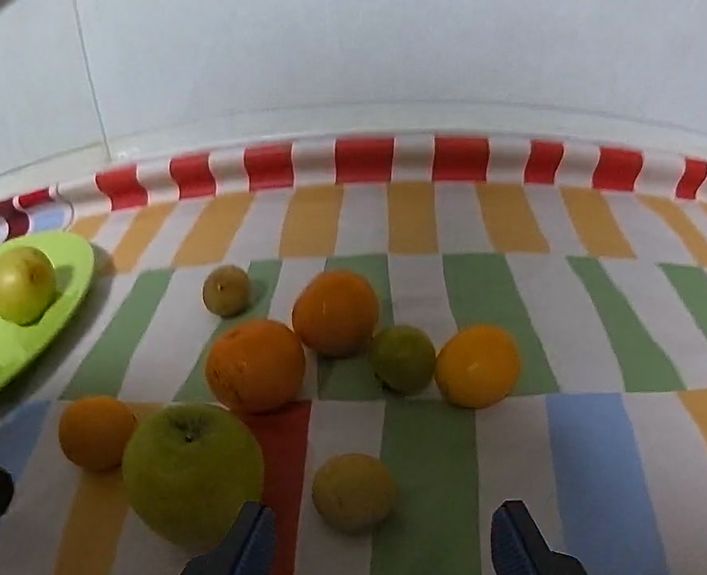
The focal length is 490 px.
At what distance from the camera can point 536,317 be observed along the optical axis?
9.50 inches

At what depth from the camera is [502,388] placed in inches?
7.33

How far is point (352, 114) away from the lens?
376mm

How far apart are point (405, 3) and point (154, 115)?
219mm

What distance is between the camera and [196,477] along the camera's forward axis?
0.134 m

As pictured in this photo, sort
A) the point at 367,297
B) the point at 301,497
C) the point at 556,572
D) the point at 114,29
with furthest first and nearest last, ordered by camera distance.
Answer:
the point at 114,29 → the point at 367,297 → the point at 301,497 → the point at 556,572

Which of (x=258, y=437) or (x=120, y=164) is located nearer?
(x=258, y=437)

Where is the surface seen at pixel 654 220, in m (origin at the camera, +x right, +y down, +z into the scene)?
(0.231, -0.062, 0.331)

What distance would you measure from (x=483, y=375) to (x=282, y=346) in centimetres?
8.0

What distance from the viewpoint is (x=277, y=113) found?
37.9 centimetres

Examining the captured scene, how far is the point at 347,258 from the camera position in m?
0.297

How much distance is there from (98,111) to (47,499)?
33.3cm

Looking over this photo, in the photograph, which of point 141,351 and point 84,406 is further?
point 141,351

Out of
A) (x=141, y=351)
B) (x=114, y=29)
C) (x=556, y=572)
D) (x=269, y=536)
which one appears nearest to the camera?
(x=556, y=572)

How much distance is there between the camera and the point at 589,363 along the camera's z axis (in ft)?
0.697

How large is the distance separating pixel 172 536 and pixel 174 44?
1.168 ft

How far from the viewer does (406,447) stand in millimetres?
183

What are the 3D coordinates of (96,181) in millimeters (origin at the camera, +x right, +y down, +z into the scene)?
(-222, -100, 380)

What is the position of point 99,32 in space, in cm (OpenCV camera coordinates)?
(-20.9, -22.2, 32.9)

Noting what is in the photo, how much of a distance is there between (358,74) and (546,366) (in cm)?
26.5

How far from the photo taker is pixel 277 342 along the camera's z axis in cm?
19.2

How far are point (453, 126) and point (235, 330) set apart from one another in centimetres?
26.0

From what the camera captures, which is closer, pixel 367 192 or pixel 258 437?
pixel 258 437
